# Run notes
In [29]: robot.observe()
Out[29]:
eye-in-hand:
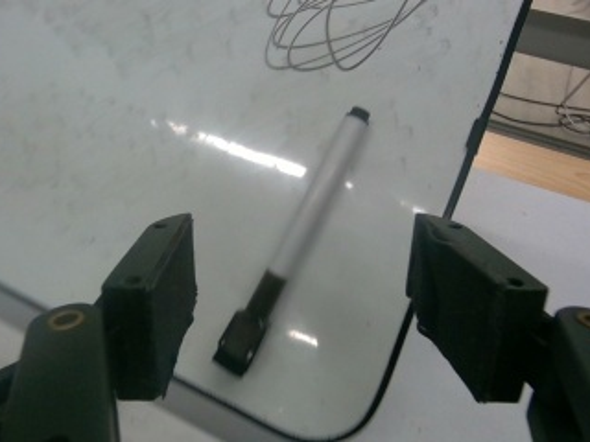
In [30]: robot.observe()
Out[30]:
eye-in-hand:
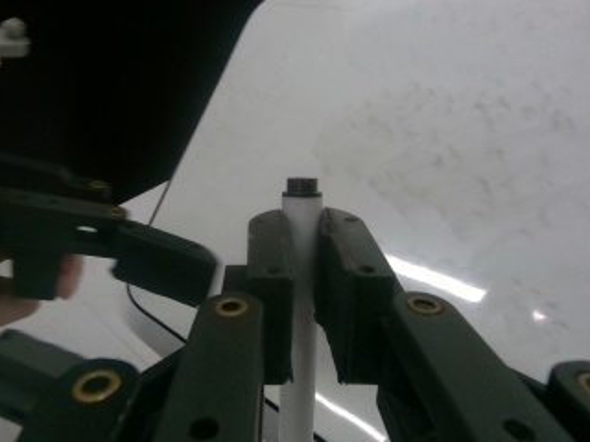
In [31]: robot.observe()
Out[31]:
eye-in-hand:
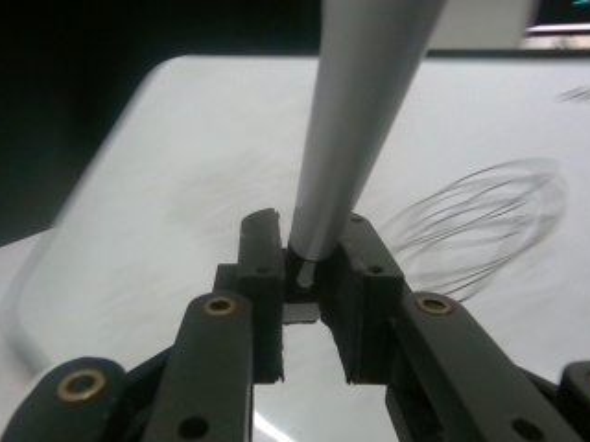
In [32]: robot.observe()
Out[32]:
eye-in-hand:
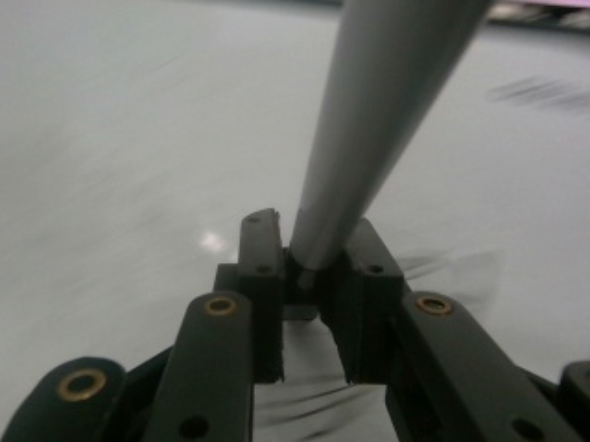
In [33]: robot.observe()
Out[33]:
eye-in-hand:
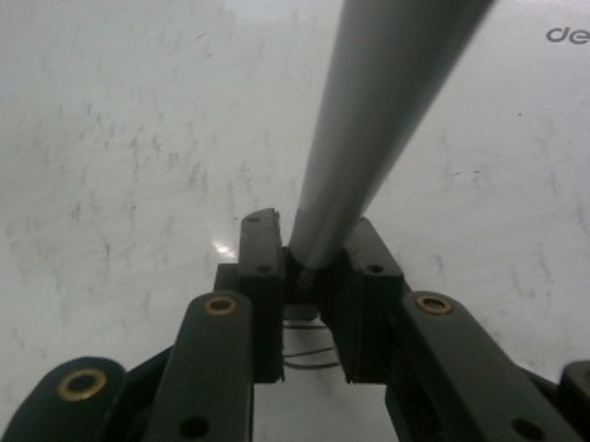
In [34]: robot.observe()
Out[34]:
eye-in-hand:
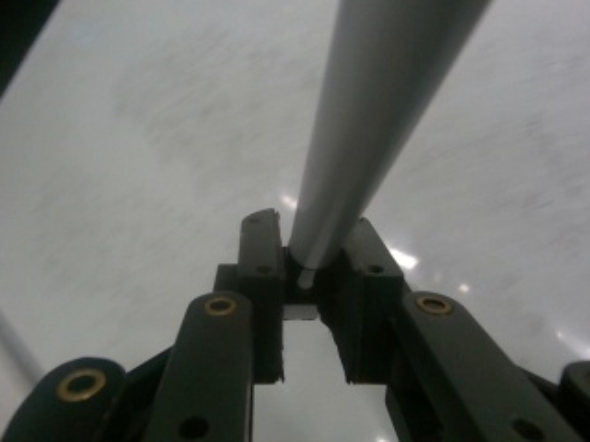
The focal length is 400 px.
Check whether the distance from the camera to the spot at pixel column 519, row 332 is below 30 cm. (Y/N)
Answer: Y
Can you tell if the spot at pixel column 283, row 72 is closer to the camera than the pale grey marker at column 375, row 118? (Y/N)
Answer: N
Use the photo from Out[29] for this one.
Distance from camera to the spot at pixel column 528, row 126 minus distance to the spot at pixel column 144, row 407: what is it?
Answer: About 146.9 cm further away.
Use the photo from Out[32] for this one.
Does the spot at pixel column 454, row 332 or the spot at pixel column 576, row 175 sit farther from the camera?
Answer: The spot at pixel column 576, row 175, it's more distant.
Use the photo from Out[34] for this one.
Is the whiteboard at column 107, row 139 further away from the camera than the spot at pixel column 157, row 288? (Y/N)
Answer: Y
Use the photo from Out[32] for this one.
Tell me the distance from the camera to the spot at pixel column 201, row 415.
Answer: Estimated at 4.8 cm.
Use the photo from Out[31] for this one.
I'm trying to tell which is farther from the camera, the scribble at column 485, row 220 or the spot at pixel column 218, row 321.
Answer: The scribble at column 485, row 220 sits farther back.
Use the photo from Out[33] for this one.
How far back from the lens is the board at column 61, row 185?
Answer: Somewhere near 16.9 cm.
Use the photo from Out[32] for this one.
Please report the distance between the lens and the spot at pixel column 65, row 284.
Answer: That's 14.5 cm.
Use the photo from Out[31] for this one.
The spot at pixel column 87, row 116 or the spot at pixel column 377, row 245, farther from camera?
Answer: The spot at pixel column 87, row 116, by depth.
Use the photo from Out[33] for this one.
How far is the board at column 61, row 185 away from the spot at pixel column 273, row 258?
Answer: Straight line: 13.4 cm.
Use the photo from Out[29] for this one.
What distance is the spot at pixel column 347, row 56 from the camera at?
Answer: The depth is 17.5 cm.
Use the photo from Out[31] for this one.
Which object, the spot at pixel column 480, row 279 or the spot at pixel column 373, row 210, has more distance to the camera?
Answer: Farther: the spot at pixel column 373, row 210
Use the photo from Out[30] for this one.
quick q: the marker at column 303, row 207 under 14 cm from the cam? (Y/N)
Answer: Y
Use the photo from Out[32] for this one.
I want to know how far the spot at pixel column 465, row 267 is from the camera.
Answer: I'd say 11.2 cm.
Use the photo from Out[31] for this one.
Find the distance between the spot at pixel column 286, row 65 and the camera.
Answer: Maybe 31.0 cm.
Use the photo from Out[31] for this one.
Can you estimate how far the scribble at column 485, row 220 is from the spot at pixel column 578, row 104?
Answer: That's roughly 7.3 cm.
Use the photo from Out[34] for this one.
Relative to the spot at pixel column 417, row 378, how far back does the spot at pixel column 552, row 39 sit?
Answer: Just about 8.3 cm.
